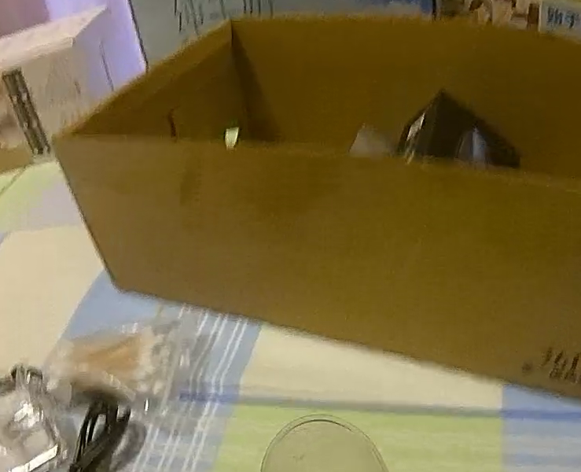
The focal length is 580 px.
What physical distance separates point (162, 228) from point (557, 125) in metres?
0.290

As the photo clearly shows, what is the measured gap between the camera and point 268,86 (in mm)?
511

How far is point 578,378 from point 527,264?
0.251ft

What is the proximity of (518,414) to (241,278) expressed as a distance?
0.570ft

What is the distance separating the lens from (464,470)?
26.1 centimetres

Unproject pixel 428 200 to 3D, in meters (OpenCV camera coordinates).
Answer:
(0.059, -0.016, 0.251)

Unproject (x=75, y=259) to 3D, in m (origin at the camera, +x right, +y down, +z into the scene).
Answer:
(-0.178, 0.014, 0.466)

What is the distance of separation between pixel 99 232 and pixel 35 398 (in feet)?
0.385

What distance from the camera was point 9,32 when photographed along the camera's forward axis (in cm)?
158.7

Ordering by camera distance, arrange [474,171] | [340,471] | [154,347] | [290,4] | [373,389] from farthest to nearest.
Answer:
[290,4] > [154,347] > [373,389] > [474,171] > [340,471]

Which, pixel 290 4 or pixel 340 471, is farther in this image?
pixel 290 4

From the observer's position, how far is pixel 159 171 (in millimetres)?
318

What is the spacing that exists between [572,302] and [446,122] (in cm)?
17.8

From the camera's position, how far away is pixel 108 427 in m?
0.304

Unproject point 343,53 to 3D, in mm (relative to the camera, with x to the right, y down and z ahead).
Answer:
(40, -149, 459)

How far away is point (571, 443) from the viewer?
0.261m

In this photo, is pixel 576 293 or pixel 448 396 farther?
pixel 448 396

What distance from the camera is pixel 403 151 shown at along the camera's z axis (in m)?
0.389

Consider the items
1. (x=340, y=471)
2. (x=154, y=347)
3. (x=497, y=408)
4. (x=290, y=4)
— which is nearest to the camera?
(x=340, y=471)

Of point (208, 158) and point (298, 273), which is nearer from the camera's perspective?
point (208, 158)

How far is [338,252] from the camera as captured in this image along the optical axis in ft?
0.968

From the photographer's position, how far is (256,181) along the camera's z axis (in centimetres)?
29.0

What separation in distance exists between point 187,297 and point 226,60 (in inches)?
8.60
